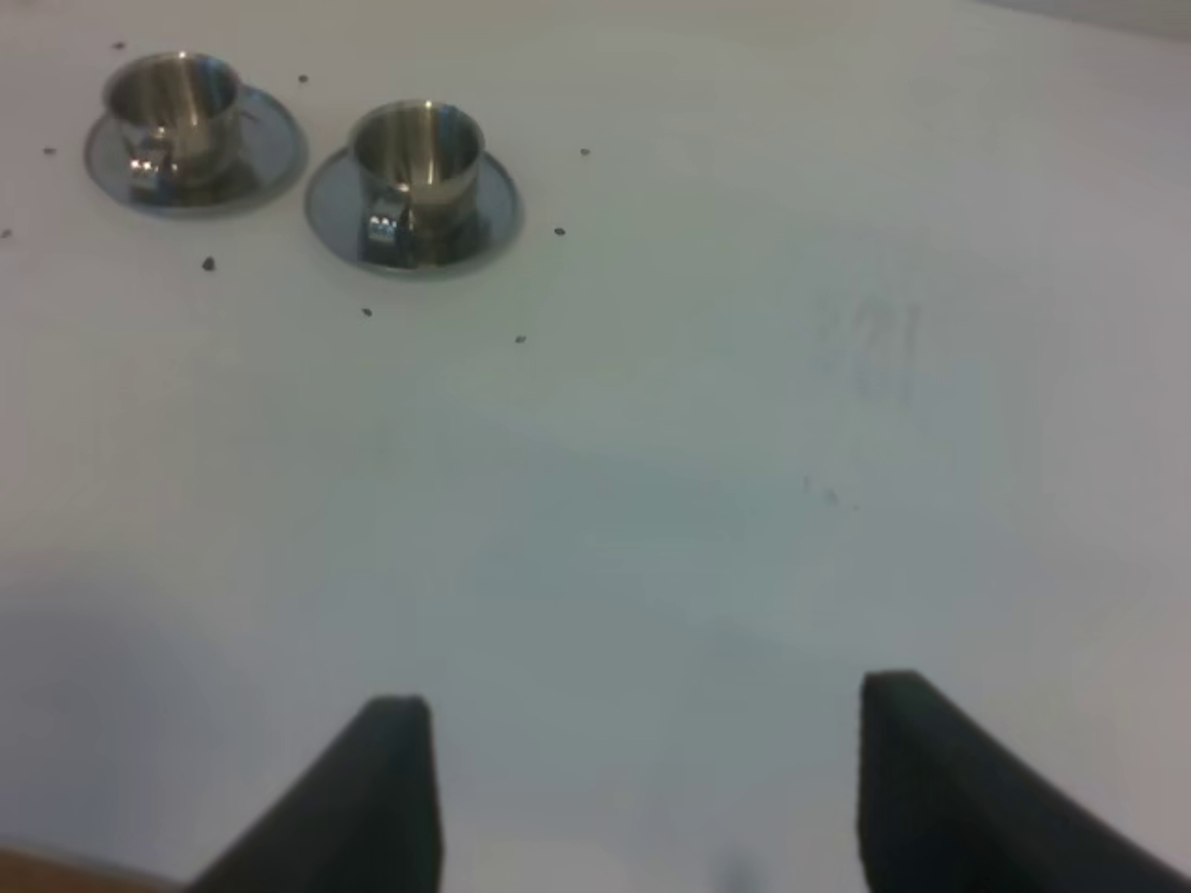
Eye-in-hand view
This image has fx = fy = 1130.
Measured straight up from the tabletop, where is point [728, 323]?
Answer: 0.0cm
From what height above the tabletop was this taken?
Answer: 36.5cm
